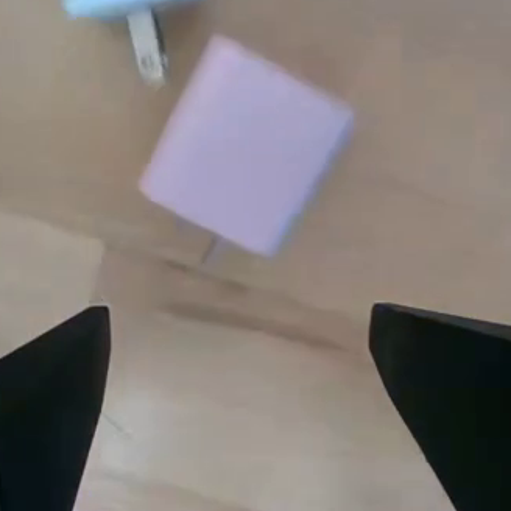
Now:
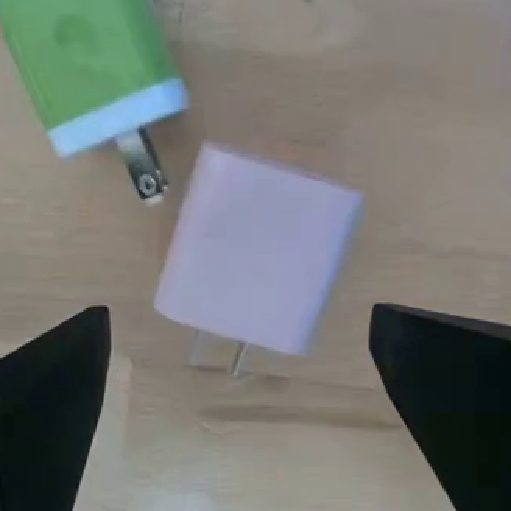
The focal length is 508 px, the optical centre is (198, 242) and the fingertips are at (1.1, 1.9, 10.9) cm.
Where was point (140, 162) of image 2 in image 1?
[147, 42]
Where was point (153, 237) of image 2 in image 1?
[147, 118]
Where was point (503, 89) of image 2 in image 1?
[500, 43]
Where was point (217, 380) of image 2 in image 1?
[184, 276]
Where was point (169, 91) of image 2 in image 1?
out of view
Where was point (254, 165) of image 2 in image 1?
[258, 68]
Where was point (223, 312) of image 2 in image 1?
[204, 200]
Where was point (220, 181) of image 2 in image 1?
[224, 80]
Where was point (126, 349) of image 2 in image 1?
[102, 233]
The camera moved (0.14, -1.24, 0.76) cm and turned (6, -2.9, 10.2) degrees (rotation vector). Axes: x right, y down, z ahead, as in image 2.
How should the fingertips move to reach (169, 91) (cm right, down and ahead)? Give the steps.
Match in image 1: out of view, so can't triangulate
Depth ≈ 10.8 cm
Right of the camera = (x - centre x) * depth / focal length = (169 - 198) * 10.8 / 508 = -0.6 cm
Down from the camera = (y - centre y) * depth / focal length = (91 - 242) * 10.8 / 508 = -3.2 cm
Offset = (right, down, depth) - fingertips = (-0.6, -3.2, 10.8) - (1.1, 1.9, 10.9) = (-1.7, -5.1, -0.1) cm
Between the fingers? no
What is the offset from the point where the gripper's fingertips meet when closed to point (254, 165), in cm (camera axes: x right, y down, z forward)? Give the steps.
Match in image 1: (258, 68)
Lens distortion: small
Without the rotation = (258, 68) rotated by (-6, 2.9, -10.2) degrees = (255, 115)
Shift in y = 115 - 165 = -50 px
Pixels from centre = 115 - 242 = -127 px
Depth = (focal length * move down - pixels from centre * move ahead) / shift = (508 * (-1.24) - (-127) * 0.76) / (-50) = (-629.92 - (-96.52)) / (-50) = -533.4 / (-50) = 10.7 cm
Right of the camera = (x - centre x) * depth / focal length = (254 - 198) * 10.7 / 508 = 1.2 cm
Down from the camera = (y - centre y) * depth / focal length = (165 - 242) * 10.7 / 508 = -1.6 cm
Offset = (right, down, depth) - fingertips = (1.2, -1.6, 10.7) - (1.1, 1.9, 10.9) = (0.1, -3.5, -0.2) cm
Between the fingers? no
